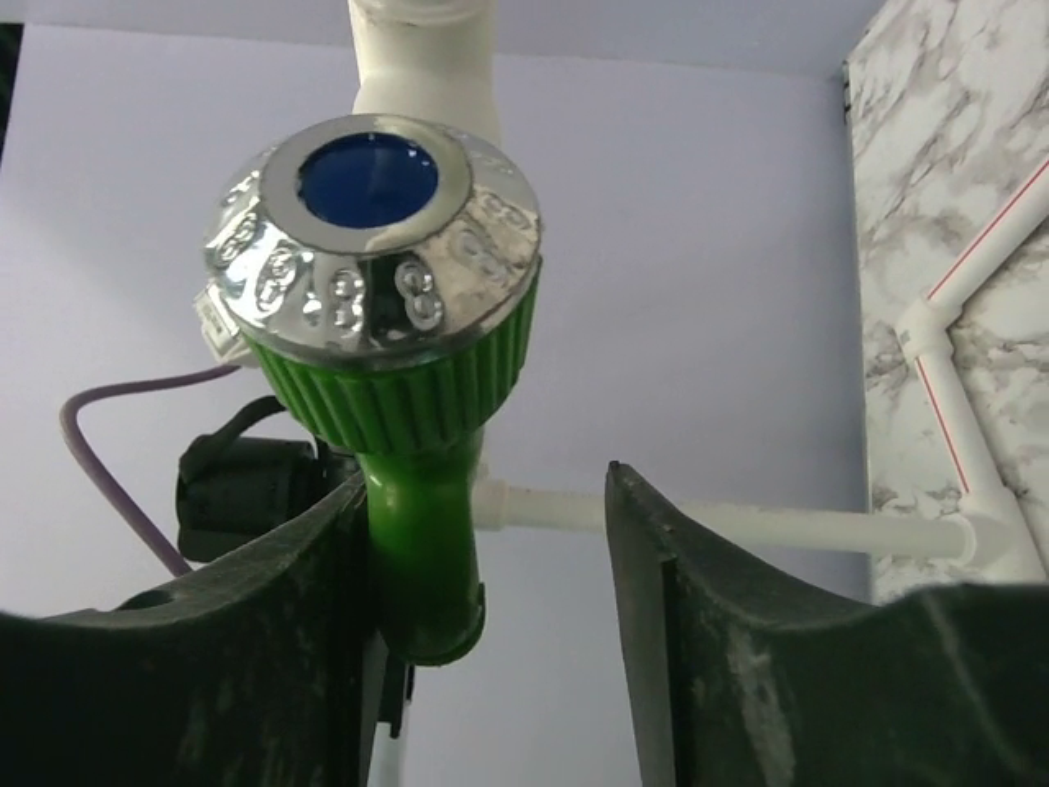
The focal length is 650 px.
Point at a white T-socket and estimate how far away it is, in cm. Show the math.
Location: (418, 58)
Edge pixels: (359, 72), (492, 72)
Apparent span = 492 − 359 = 133 px
Real span ≈ 3.1 cm
Distance = focal length × real span / apparent span = 650 × 3.1 / 133 = 15.2 cm
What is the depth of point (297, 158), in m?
0.08
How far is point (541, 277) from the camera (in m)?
0.69
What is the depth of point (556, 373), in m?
0.67
